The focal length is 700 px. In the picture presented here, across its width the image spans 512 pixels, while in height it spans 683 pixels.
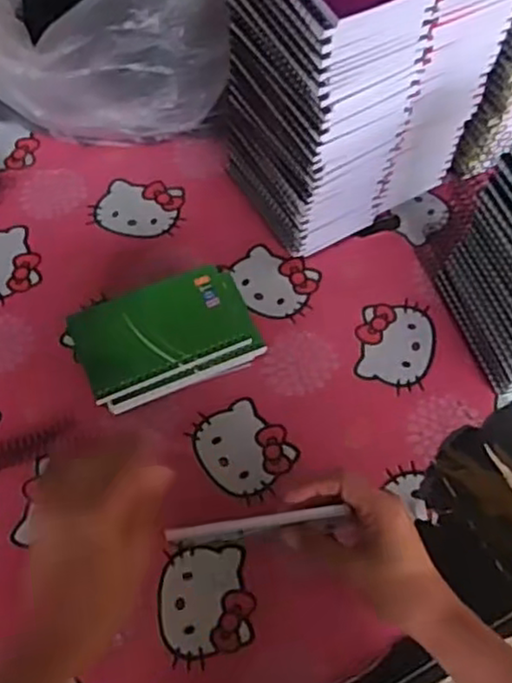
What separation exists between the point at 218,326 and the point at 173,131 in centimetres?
26.3

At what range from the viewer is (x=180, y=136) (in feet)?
2.48

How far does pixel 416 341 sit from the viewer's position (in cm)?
65.6

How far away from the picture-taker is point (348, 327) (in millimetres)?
662

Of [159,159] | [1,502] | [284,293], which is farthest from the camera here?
[159,159]

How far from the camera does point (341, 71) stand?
0.47 meters

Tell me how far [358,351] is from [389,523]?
204 mm

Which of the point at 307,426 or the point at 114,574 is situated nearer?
the point at 114,574

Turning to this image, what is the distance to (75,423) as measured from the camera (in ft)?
2.03

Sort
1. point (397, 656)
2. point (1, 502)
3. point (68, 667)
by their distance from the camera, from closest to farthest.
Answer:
point (68, 667)
point (397, 656)
point (1, 502)

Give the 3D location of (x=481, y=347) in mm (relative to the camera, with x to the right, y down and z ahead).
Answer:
(203, 6, 630)

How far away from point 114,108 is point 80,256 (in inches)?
5.90

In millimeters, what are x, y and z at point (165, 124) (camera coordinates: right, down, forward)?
(-94, -225, 724)

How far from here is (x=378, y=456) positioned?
604mm

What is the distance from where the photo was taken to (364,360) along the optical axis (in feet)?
2.12

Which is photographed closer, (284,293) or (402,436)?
(402,436)

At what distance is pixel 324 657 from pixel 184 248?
15.46 inches

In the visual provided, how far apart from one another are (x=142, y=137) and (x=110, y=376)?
1.008 ft

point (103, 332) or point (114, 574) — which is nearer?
point (114, 574)

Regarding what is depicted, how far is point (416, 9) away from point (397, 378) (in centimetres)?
30.9

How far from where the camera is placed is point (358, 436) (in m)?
0.61

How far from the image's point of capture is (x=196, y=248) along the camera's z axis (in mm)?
699

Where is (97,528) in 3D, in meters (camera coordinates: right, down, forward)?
(-0.099, 0.118, 0.439)
